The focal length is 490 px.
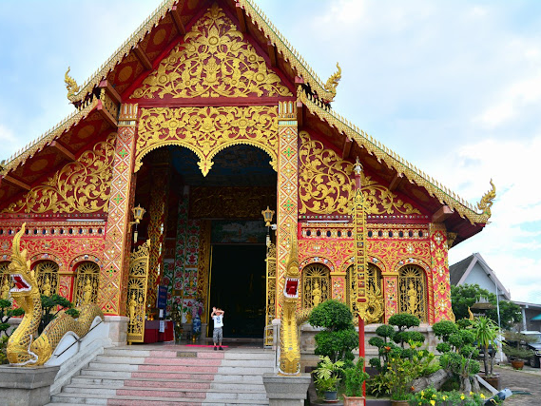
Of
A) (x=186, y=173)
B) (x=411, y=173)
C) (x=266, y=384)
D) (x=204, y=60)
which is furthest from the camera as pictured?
(x=186, y=173)

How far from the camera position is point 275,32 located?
11452mm

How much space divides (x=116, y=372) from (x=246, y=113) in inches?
252

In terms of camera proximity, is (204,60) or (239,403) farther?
(204,60)

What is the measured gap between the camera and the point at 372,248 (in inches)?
435

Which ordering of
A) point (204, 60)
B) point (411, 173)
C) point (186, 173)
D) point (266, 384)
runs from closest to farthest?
1. point (266, 384)
2. point (411, 173)
3. point (204, 60)
4. point (186, 173)

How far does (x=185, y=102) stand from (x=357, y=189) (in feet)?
18.0

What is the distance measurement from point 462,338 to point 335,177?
4.37 meters

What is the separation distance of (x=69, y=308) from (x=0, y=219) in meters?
3.36

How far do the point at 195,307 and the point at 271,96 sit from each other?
723 cm

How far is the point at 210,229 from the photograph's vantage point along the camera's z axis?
1631cm

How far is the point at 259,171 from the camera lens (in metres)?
15.4

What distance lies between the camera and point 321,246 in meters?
11.0

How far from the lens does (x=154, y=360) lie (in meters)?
9.44

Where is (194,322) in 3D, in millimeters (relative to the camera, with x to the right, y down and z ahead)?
(-2293, 3614, 14742)

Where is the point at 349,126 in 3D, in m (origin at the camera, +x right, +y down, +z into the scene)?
(1.74, -1.68, 10.72)

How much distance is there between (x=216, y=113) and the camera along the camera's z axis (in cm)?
1194

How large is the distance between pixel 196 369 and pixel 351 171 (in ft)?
18.0

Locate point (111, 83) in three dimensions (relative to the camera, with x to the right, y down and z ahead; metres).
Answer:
(-3.78, -2.85, 11.66)

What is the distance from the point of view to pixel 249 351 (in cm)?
1008

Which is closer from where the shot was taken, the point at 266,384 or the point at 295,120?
the point at 266,384

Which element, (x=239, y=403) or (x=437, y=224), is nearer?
(x=239, y=403)

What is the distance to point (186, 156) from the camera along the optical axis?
47.9 feet
